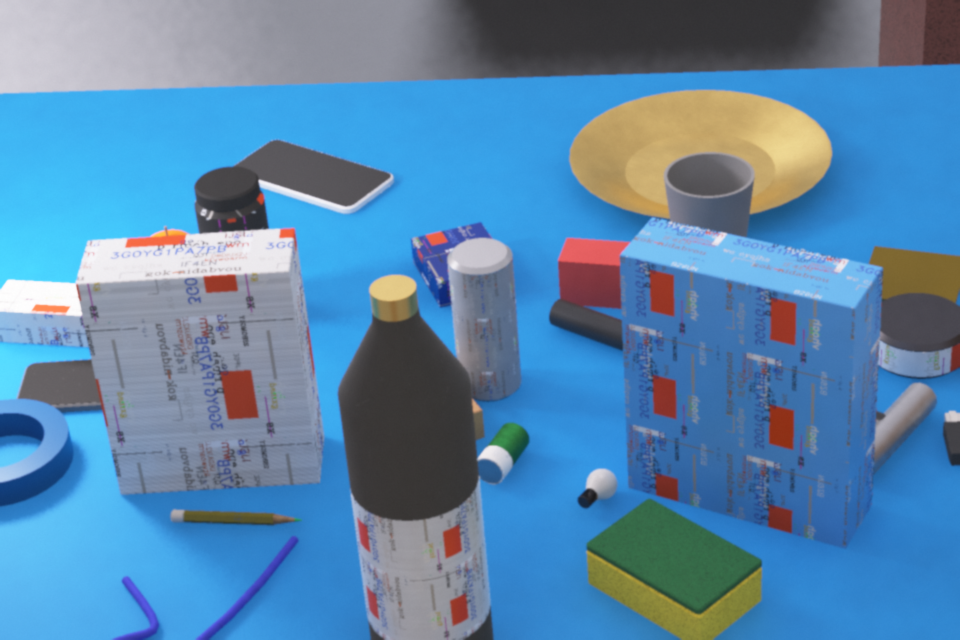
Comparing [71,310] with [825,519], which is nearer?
[825,519]

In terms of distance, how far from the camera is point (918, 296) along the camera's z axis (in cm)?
174.5

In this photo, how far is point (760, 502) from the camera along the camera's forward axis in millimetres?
1554

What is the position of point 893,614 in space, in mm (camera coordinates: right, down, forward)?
(297, 212, 1476)

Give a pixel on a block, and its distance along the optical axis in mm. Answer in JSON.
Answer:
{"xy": [591, 272], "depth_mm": 1810}

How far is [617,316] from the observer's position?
1.815 meters

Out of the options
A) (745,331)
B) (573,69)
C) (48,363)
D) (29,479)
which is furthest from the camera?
(573,69)

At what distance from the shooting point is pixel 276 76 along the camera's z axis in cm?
375.9

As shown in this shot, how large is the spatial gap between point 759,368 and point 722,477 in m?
0.114

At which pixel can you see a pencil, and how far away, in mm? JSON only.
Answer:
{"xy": [229, 517], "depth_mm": 1607}

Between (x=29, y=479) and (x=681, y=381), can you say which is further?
(x=29, y=479)

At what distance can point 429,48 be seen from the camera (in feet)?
12.497

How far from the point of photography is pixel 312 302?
1.868 meters

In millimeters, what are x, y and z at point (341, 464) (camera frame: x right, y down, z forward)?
(-113, 117, 1666)

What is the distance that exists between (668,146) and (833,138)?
165mm

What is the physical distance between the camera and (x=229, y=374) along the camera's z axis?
62.45 inches

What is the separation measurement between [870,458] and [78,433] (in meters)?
0.658

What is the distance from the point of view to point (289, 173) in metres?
2.051

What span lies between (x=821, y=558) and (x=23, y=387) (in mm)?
704
